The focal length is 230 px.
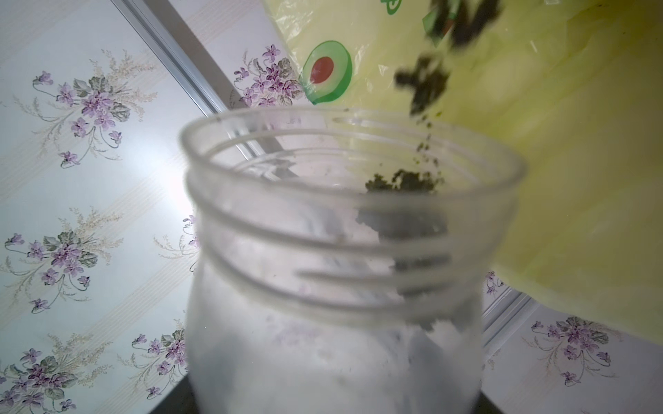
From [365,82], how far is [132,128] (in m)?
0.353

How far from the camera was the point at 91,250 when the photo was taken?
1.161ft

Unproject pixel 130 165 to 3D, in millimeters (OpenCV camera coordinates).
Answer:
(-296, -54, 347)

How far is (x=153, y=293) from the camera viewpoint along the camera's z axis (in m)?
0.383

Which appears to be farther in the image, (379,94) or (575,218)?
(379,94)

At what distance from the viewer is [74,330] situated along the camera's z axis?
36.5 cm

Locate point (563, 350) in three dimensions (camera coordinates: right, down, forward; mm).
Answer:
(453, 264, 444)

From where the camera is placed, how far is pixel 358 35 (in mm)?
175

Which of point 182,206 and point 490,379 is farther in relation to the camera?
point 490,379

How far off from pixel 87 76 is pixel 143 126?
84 mm

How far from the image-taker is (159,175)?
0.358 m

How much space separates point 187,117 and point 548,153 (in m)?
0.414

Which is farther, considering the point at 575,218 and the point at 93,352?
the point at 93,352

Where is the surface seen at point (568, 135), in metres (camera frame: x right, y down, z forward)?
(0.131, -0.035, 0.125)

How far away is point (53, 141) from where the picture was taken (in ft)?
1.053

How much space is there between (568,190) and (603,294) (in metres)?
0.047

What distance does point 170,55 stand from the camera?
29.7 centimetres

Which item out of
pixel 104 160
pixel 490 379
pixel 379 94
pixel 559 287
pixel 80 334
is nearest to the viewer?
pixel 559 287

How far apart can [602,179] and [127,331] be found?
0.573 meters

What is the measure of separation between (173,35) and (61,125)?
19.3cm

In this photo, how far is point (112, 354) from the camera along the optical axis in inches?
15.07

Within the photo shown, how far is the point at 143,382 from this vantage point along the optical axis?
1.312 feet

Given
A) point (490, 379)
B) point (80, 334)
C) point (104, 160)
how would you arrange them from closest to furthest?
point (104, 160), point (80, 334), point (490, 379)
